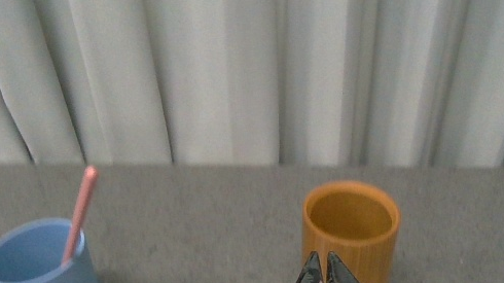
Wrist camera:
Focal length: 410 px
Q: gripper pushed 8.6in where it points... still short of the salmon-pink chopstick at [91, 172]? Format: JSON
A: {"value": false}
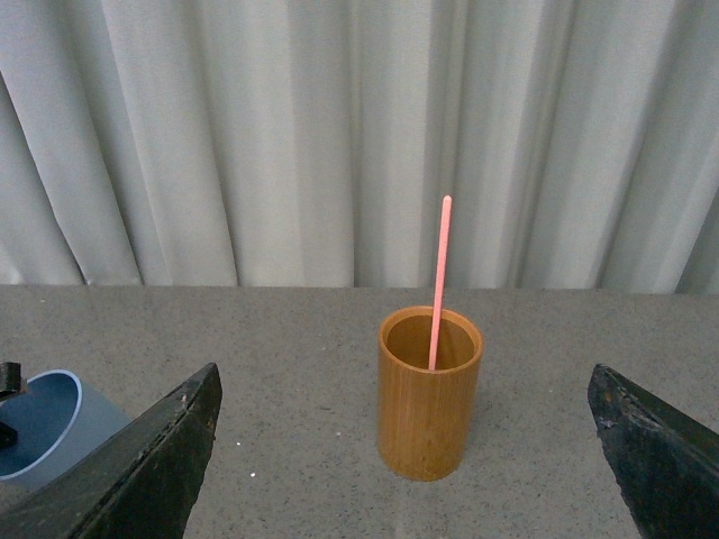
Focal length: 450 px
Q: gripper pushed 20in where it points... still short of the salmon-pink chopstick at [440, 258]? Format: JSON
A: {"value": false}
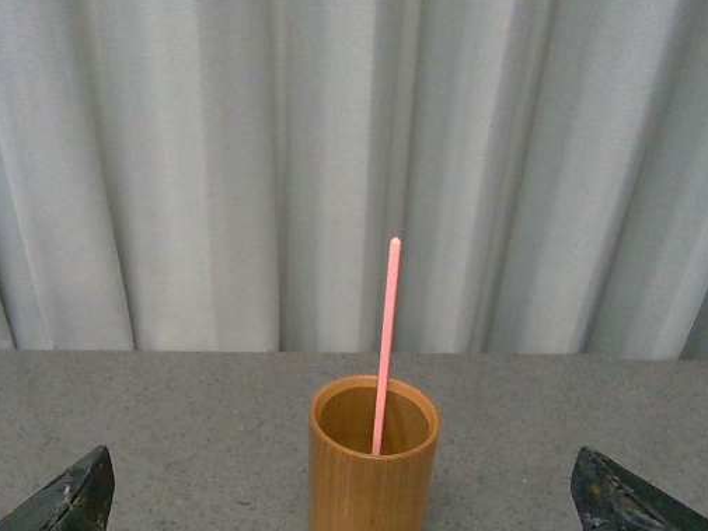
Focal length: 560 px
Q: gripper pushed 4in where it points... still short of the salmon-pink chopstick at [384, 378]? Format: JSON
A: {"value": true}
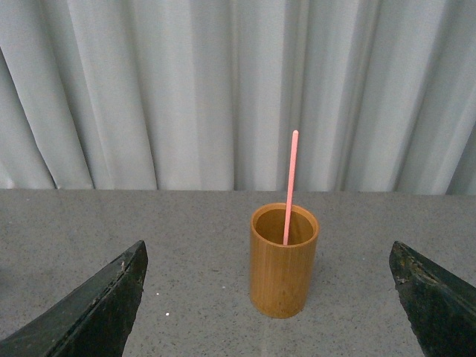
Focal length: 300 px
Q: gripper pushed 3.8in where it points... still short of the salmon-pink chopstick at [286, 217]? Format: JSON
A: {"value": true}
